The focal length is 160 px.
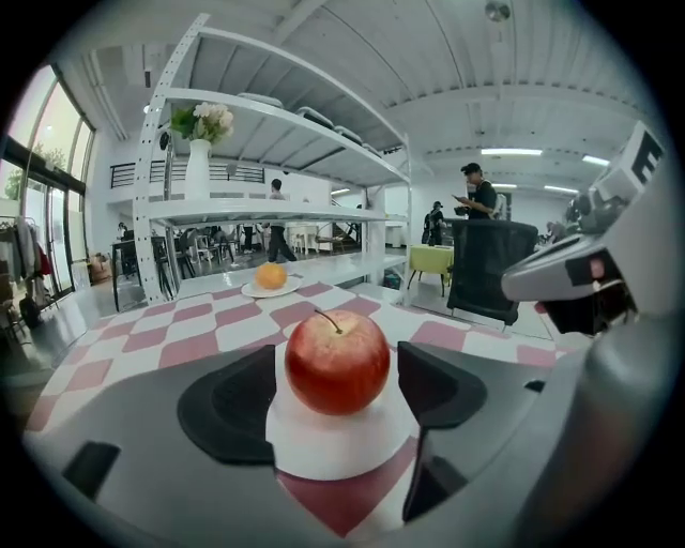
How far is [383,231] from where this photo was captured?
2.102 meters

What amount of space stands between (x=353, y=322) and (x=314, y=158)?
1.257 metres

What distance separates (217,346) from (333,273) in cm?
83.5

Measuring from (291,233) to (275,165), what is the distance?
128.34 inches

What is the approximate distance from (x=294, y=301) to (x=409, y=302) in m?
2.003

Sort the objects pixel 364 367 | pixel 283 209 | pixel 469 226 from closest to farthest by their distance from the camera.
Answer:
pixel 364 367 < pixel 283 209 < pixel 469 226

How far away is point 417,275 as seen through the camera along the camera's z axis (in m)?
3.100

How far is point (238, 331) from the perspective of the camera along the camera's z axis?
0.213 meters

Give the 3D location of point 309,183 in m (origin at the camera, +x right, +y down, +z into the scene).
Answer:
(-0.841, -2.317, 3.961)

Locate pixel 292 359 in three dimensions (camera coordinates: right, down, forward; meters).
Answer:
(-0.031, 0.058, 0.094)

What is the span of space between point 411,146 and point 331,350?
13.739ft

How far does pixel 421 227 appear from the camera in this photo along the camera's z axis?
4.748 metres

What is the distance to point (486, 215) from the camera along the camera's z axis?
1.457 metres

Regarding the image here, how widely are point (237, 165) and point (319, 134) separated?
633mm

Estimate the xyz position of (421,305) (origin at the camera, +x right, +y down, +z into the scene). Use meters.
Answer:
(1.021, 0.453, 1.921)

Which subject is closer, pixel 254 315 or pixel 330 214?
pixel 254 315

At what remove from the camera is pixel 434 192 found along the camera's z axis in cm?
429.5

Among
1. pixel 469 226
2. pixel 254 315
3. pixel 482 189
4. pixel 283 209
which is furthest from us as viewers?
pixel 482 189

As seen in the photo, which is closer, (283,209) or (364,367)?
(364,367)

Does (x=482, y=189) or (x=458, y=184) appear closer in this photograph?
(x=482, y=189)

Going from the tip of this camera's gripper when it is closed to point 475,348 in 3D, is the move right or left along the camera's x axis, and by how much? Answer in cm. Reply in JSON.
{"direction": "right", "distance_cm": 15.8}

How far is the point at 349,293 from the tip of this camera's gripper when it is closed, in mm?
244

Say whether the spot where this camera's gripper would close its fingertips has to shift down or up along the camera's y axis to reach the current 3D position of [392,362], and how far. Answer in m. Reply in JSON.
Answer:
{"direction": "down", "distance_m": 0.042}

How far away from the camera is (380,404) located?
0.105m

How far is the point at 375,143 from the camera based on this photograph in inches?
56.84

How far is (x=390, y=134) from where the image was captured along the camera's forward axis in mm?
1221

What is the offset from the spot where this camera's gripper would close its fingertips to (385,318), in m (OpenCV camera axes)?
(0.063, 0.024, 0.137)
